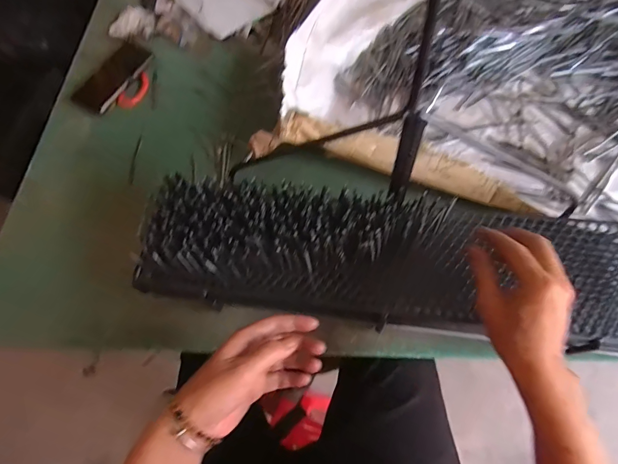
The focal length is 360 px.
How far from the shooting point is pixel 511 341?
1.014 feet

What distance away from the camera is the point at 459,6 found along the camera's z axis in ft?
2.150

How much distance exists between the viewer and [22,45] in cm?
105.6

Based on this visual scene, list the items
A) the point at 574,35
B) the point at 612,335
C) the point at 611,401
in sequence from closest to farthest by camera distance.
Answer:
the point at 612,335
the point at 574,35
the point at 611,401

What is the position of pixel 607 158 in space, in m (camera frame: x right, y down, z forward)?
(0.445, -0.109, 0.534)

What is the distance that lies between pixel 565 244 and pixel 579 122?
11.12 inches

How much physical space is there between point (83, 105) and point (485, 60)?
711mm

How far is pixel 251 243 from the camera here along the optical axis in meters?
0.398

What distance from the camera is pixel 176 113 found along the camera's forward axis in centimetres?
67.8

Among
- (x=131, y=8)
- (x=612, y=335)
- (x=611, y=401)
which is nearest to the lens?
(x=612, y=335)

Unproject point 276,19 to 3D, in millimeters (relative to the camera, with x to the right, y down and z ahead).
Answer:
(-66, -429, 733)

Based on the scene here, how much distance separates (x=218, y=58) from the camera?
706 mm

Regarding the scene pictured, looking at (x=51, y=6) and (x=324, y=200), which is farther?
(x=51, y=6)

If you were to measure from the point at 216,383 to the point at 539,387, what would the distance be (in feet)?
0.867

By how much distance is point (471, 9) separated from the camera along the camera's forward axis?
0.658 metres

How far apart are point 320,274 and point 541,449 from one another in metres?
0.254

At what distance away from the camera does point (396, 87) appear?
631 mm

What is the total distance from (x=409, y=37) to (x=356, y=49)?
0.102m

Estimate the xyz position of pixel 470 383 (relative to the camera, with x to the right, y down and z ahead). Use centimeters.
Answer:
(45.1, 42.2, 100.2)

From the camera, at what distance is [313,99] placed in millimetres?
623

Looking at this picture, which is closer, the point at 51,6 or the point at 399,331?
the point at 399,331

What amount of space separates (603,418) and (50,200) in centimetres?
140.7
